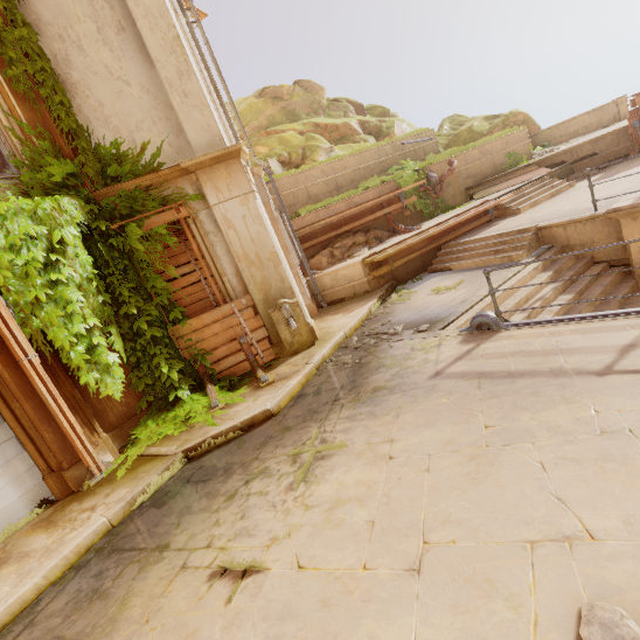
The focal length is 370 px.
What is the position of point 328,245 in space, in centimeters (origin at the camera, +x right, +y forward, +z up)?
(33, 1354, 268)

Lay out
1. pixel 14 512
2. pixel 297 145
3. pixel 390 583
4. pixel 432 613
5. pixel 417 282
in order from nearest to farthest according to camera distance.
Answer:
pixel 432 613 → pixel 390 583 → pixel 14 512 → pixel 417 282 → pixel 297 145

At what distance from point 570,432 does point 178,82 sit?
8.74 meters

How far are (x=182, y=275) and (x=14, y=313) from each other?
3046 mm

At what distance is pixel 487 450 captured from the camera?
11.9 feet

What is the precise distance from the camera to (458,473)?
3508 mm

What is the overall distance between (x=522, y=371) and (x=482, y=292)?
378 cm

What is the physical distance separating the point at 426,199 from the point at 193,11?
31.3ft

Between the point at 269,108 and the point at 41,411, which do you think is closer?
the point at 41,411

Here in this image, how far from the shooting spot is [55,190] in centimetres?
674

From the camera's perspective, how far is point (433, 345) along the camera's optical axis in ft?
21.2

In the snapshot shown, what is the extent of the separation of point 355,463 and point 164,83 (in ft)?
25.7

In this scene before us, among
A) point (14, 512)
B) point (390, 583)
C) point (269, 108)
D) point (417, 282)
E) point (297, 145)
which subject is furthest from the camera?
point (269, 108)

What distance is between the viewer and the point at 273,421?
20.1 feet

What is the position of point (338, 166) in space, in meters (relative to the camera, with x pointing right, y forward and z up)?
(0.73, 14.88, 6.09)

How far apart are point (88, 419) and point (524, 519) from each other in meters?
6.85

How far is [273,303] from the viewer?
8.46 metres

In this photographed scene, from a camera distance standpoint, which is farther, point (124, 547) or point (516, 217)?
point (516, 217)

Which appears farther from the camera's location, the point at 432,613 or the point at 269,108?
the point at 269,108

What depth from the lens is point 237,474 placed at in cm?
502

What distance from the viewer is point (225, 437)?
605 centimetres

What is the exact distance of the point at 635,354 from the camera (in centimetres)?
411

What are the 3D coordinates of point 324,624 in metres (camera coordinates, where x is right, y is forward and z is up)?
(0.03, 2.68, -2.20)
